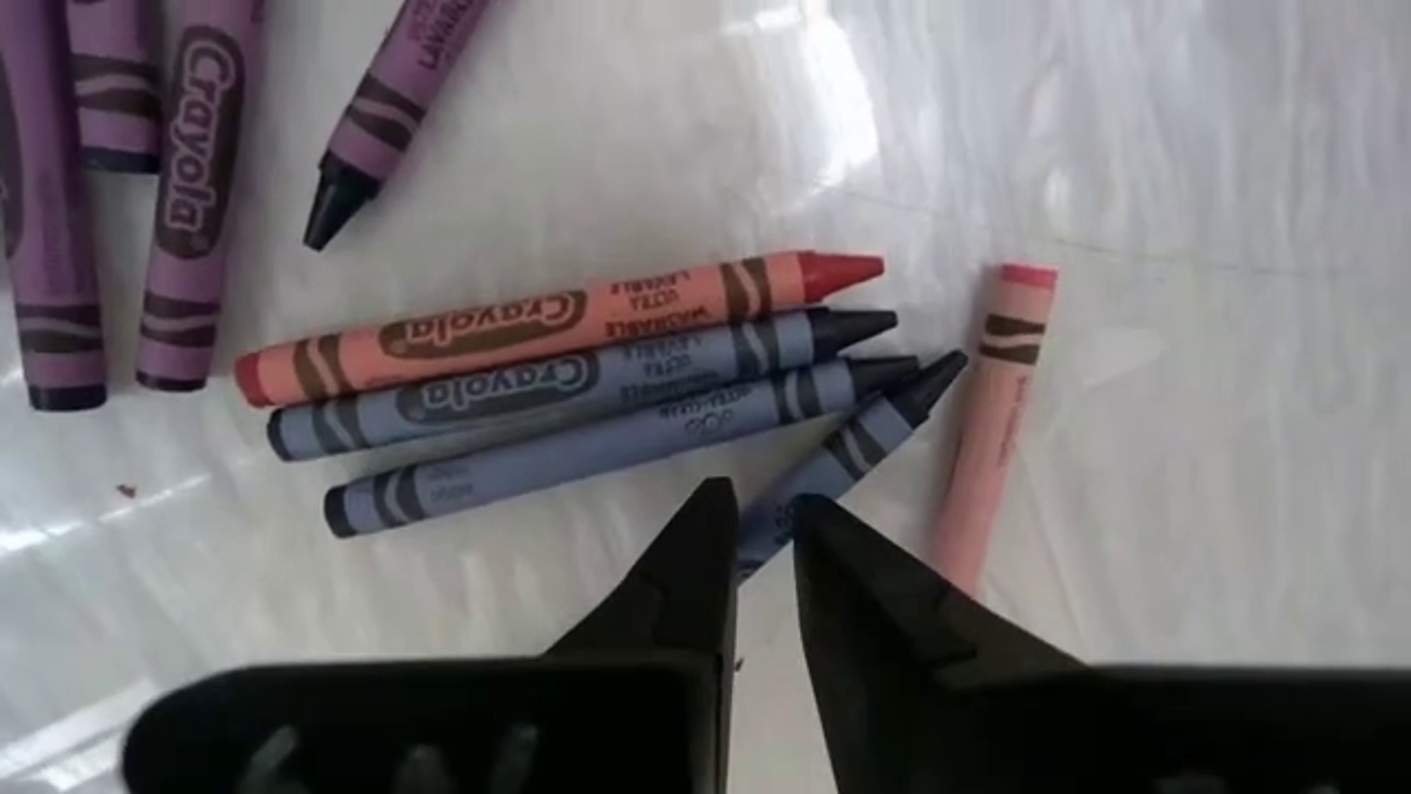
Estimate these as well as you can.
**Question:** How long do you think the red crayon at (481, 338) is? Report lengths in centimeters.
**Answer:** At its longest, the red crayon at (481, 338) measures roughly 10.0 centimeters.

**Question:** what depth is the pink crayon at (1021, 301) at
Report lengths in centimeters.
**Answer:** The estimated depth of the pink crayon at (1021, 301) from the camera is 12.0 centimeters.

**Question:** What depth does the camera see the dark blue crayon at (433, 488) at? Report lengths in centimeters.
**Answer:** The dark blue crayon at (433, 488) has a depth from the camera of 11.0 centimeters.

